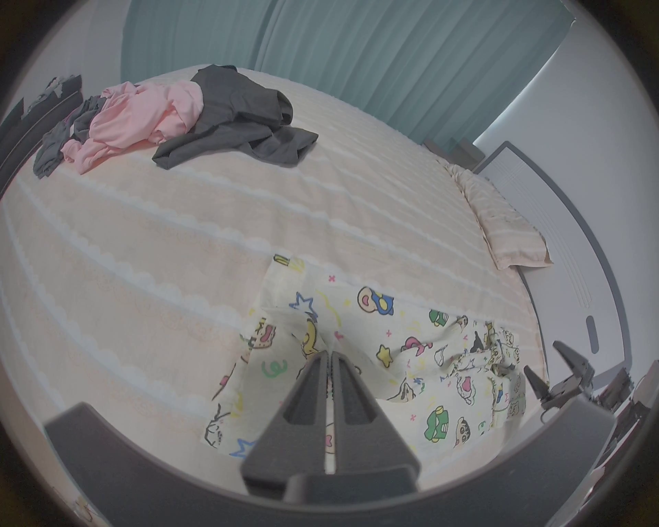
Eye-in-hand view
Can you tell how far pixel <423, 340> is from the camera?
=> 20.0 cm
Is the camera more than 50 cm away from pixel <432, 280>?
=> no
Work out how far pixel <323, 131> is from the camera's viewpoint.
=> 40.0 cm
